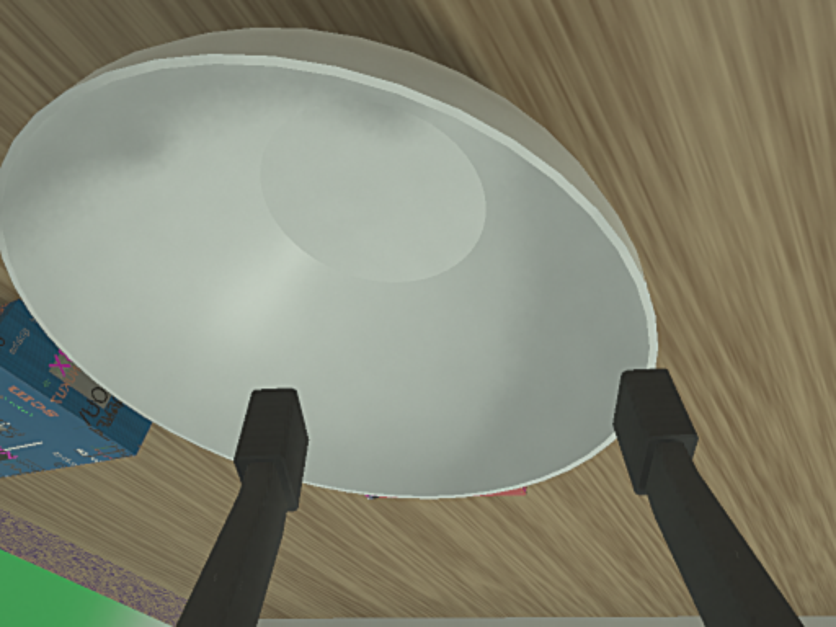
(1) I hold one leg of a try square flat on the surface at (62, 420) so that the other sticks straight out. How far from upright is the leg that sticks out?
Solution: 1°
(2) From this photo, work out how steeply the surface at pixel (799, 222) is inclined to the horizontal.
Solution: 0°
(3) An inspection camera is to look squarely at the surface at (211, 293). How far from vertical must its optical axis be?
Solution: 47°
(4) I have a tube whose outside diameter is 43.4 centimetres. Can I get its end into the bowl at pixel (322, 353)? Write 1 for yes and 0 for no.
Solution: 0
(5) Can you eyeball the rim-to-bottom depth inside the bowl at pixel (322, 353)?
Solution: 8.2 centimetres
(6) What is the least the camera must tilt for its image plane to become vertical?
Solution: 39°
